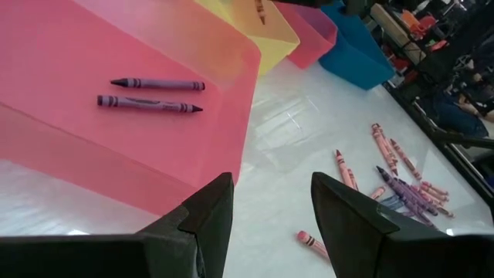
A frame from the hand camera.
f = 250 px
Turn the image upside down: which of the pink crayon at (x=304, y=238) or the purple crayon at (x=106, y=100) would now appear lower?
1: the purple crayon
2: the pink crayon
1
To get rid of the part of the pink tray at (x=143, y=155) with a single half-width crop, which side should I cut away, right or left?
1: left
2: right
1
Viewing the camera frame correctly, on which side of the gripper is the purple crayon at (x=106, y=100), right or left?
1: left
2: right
1
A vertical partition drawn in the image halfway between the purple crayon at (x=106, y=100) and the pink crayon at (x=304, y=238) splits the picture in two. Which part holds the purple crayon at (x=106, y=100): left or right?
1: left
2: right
1
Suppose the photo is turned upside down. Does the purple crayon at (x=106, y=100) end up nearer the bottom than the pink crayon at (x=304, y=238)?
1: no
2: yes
2
